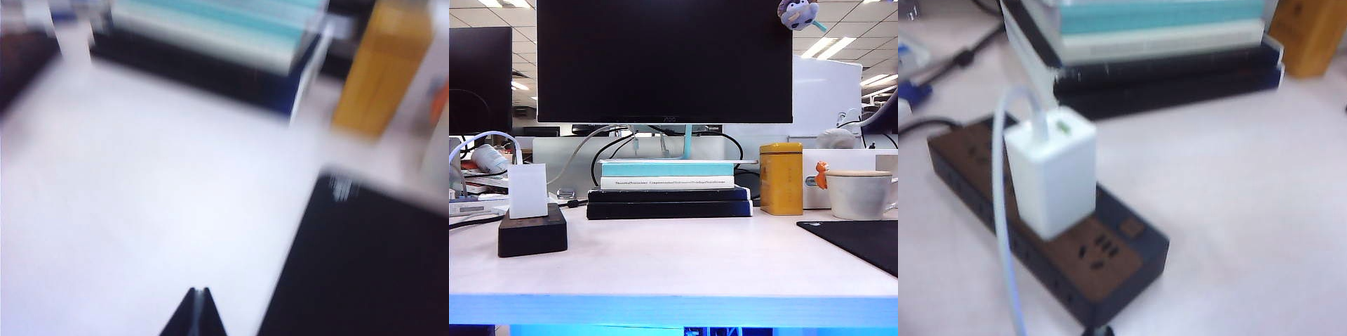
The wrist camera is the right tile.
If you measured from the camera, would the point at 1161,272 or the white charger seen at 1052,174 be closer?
The white charger seen at 1052,174.

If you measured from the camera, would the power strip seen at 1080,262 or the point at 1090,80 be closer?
The power strip seen at 1080,262.

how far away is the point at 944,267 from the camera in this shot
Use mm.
Approx. 255 millimeters.

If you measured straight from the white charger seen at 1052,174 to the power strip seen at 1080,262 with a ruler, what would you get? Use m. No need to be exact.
Approx. 0.06 meters.

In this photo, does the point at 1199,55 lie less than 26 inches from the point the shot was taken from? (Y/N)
Y.

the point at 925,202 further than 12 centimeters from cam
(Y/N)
Y.

